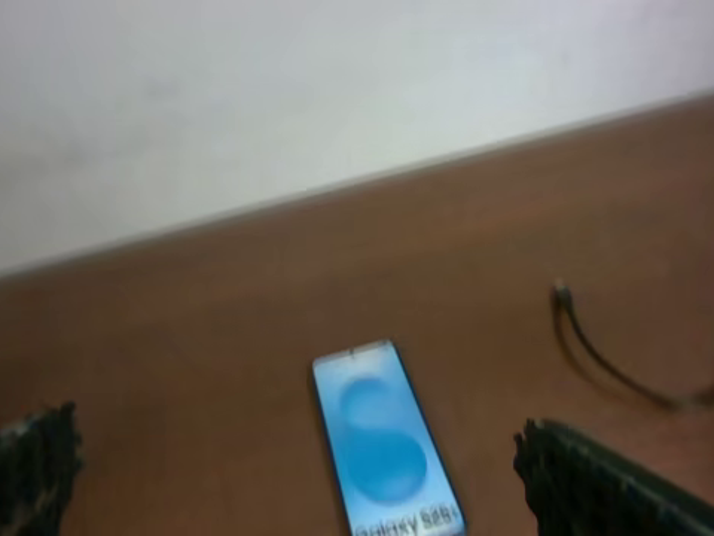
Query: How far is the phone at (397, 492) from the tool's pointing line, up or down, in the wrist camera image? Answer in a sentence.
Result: In the end effector frame, the vertical misalignment between the approach axis and the phone is 20.9 centimetres down.
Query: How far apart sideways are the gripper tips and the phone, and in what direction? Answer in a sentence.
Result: The left/right gap between the gripper fingers and the phone measures 6.2 centimetres to the right.
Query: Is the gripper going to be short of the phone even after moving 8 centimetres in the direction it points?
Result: yes
